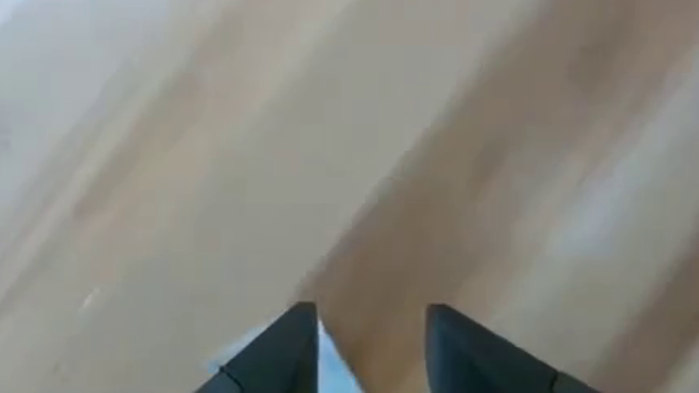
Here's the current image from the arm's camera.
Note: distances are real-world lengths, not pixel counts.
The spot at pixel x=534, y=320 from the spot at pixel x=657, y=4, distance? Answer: 9.2 cm
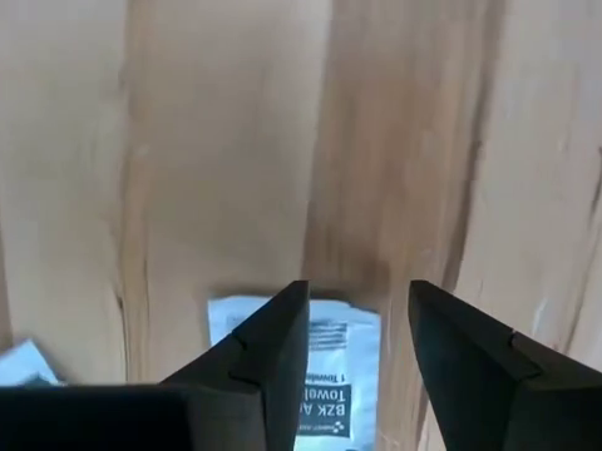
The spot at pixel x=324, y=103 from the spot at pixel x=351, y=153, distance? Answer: 1.5 cm
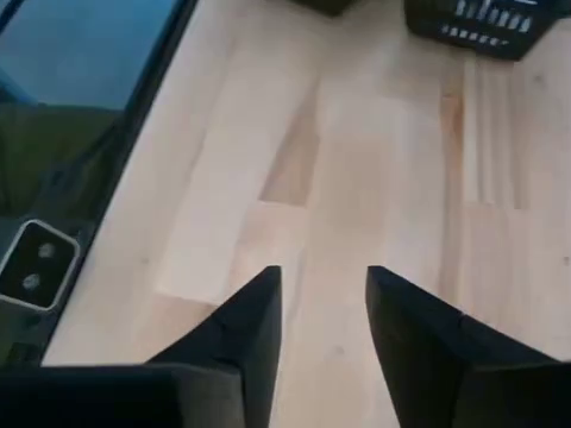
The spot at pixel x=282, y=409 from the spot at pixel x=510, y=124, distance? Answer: 22.8 cm
